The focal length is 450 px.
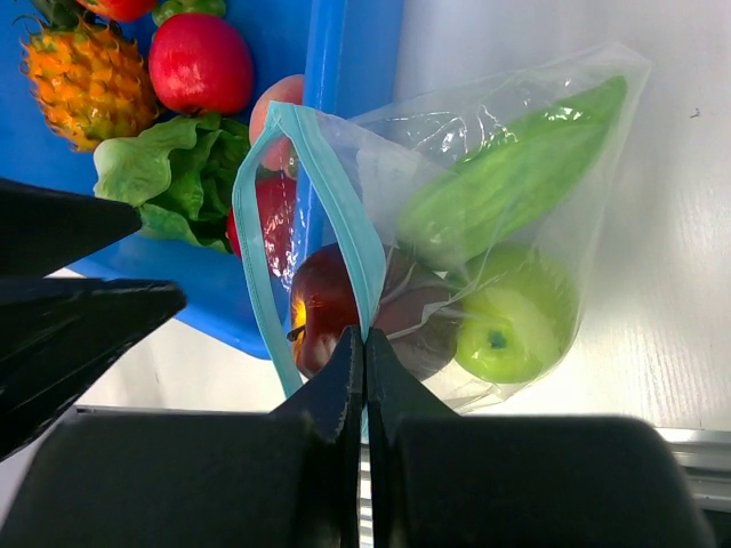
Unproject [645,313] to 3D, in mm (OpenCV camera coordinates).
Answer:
(172, 21, 276)

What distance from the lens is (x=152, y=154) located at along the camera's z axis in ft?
1.071

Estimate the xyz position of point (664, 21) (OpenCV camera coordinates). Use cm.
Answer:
(16.1, -14.2, 24.3)

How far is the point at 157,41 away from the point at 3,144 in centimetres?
20.7

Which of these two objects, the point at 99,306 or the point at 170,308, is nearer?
the point at 99,306

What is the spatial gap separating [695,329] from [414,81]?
24.3 centimetres

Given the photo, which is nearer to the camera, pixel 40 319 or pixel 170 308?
pixel 40 319

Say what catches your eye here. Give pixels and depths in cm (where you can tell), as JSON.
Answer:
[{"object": "tray", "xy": [366, 58], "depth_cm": 25.7}, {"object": "zipper", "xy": [249, 263]}, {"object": "bag", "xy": [457, 114], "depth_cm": 30.5}]

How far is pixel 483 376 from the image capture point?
0.772 ft

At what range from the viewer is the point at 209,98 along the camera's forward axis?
344 mm

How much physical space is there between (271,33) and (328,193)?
0.294 m

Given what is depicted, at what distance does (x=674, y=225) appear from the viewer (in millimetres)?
259

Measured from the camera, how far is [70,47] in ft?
1.197

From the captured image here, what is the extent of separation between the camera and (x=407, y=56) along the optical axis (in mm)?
319

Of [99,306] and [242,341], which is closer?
[99,306]

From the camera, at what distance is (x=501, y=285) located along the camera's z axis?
242mm

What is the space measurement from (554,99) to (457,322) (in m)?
0.161

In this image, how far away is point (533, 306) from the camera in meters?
0.242
